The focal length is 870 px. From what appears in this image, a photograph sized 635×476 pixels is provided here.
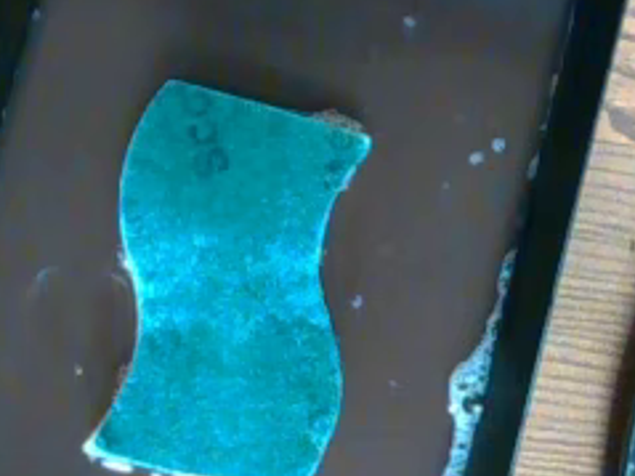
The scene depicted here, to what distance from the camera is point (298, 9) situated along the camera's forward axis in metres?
0.29

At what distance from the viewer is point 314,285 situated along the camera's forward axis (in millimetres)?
287

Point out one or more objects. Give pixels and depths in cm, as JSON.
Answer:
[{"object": "rectangular black tray", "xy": [19, 73], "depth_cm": 27.4}, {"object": "green sponge", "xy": [232, 285], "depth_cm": 28.3}]

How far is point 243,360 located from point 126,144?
0.08m

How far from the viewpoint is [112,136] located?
0.913 feet

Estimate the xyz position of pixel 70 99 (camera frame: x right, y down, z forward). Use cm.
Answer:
(-7.9, -4.4, 27.7)

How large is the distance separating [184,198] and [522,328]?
0.386 feet

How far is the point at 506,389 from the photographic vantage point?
0.28 metres

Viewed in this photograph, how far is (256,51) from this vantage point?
11.23 inches

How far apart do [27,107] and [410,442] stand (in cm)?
16.6

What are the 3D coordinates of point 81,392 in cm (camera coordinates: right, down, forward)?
(-7.5, 4.9, 27.6)

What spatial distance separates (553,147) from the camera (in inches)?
11.47

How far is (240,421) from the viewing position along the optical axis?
0.28 m

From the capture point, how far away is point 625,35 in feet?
1.02

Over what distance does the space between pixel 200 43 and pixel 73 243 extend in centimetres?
7.7
